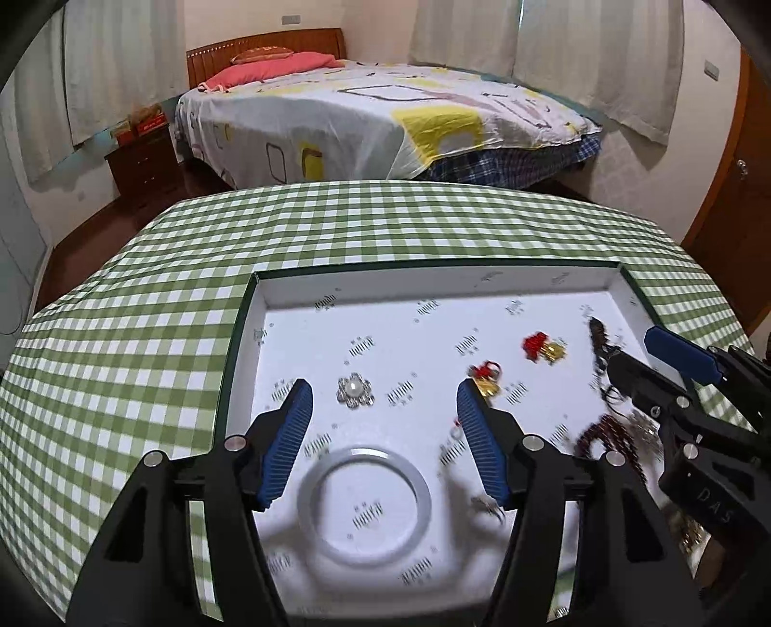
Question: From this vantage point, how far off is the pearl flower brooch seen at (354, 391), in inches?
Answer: About 7.0 inches from the camera.

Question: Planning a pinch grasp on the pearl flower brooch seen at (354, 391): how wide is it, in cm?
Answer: 2.1 centimetres wide.

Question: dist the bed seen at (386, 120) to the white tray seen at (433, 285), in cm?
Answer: It's about 31.1 centimetres.

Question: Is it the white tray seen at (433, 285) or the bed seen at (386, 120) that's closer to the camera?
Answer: The white tray.

